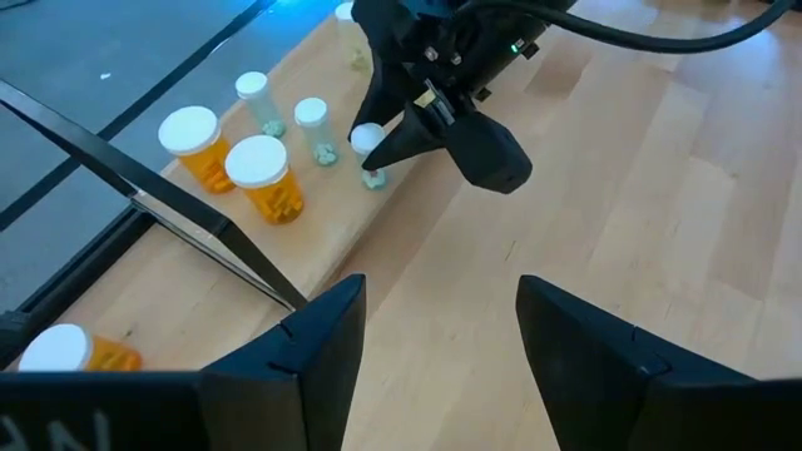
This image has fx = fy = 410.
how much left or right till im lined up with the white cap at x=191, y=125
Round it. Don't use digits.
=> seven inches left
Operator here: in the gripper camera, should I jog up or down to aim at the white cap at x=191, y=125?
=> up
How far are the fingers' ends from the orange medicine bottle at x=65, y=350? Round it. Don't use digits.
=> twelve inches
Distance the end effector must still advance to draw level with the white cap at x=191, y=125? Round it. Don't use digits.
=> nine inches
